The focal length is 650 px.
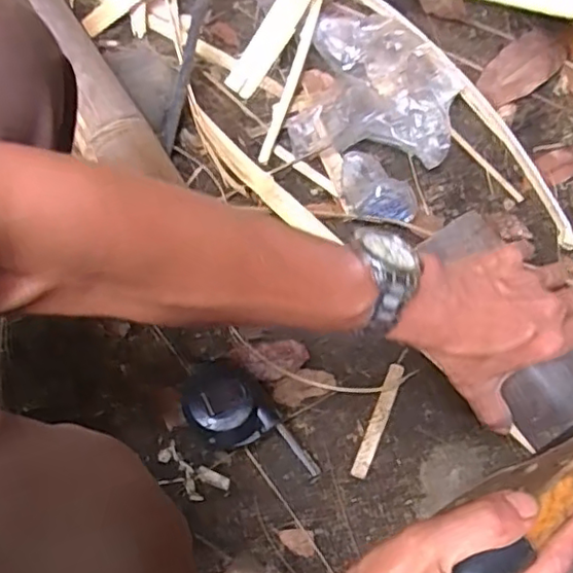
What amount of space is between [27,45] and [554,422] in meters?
0.37

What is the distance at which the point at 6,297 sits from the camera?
268 mm

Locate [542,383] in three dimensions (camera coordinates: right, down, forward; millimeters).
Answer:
(172, 66, 428)

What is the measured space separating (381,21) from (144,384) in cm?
45.9

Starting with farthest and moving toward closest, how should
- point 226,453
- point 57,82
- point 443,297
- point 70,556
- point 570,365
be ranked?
point 226,453
point 570,365
point 443,297
point 57,82
point 70,556

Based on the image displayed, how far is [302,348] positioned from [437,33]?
44.4cm

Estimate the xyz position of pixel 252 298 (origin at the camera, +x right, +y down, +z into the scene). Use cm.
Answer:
(-1.7, 0.7, 32.3)

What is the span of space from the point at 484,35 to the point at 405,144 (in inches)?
7.48

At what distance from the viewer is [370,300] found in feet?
1.15

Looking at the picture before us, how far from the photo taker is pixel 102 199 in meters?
0.26

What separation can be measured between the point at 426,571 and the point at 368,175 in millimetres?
494

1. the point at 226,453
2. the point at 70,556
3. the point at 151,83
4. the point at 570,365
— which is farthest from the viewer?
the point at 151,83

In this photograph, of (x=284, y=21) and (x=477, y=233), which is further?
(x=284, y=21)

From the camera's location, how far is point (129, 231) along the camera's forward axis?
0.27 meters

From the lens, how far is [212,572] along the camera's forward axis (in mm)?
539

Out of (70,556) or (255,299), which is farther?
(255,299)

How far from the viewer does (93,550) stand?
18.1 centimetres

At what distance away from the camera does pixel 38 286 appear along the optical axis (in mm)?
273

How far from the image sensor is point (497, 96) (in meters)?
0.77

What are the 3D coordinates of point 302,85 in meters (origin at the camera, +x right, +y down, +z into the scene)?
(0.019, -0.218, 0.758)

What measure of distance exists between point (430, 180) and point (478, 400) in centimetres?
36.3

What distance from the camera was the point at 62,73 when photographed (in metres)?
0.31

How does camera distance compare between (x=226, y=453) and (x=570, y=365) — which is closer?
(x=570, y=365)
